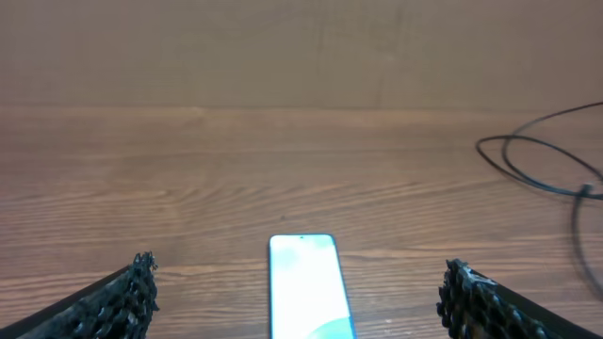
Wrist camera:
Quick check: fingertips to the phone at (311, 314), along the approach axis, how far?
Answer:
Around 0.127m forward.
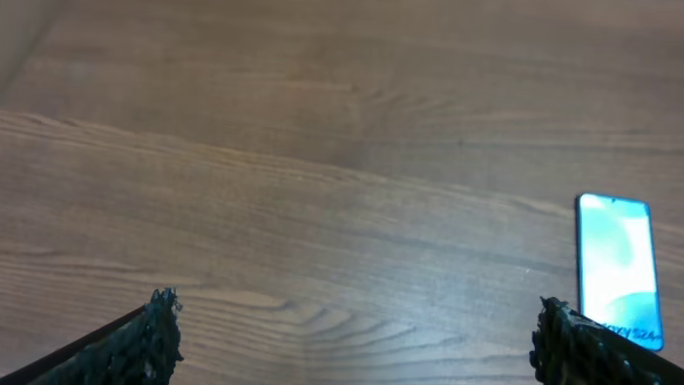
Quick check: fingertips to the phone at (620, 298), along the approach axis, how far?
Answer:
Around 0.227m forward.
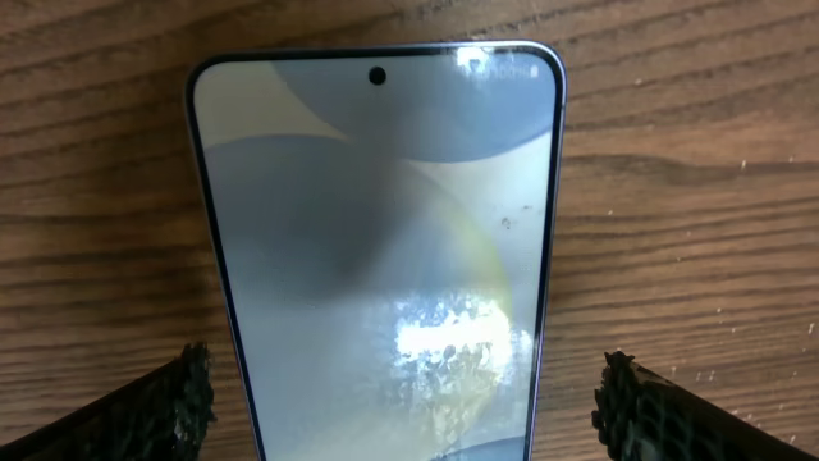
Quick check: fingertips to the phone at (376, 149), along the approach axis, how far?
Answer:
Around 0.018m forward.
